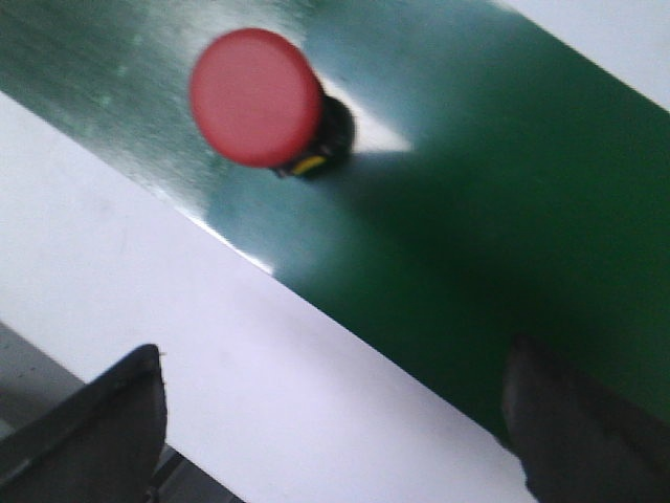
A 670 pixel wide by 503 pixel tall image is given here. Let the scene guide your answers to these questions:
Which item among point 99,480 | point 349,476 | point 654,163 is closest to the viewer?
point 99,480

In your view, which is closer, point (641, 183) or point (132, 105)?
point (641, 183)

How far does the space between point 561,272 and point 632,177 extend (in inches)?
1.81

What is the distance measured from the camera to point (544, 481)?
0.099 m

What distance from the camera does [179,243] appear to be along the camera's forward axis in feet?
1.007

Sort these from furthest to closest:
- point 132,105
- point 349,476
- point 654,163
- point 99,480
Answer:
point 349,476, point 132,105, point 654,163, point 99,480

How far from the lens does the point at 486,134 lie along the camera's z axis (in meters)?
0.210

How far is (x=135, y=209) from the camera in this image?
307 mm

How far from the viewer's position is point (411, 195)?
0.713ft

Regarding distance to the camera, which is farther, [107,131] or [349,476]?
[349,476]

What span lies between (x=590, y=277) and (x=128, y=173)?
0.203 metres

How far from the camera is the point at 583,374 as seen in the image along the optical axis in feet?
0.308

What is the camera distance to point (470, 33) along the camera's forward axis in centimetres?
20.6

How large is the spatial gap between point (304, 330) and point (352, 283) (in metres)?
0.090

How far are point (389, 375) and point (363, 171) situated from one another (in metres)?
0.138

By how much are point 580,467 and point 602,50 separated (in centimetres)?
24.2

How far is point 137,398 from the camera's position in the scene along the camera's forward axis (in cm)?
9.9

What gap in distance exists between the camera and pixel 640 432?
0.253 feet

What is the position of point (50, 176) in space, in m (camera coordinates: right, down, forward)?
(-0.168, -0.037, 0.311)

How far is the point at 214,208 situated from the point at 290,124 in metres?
0.089

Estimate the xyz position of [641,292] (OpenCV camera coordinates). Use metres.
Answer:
(0.126, 0.022, 0.212)

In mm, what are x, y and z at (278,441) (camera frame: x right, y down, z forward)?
(-32, 123, 316)
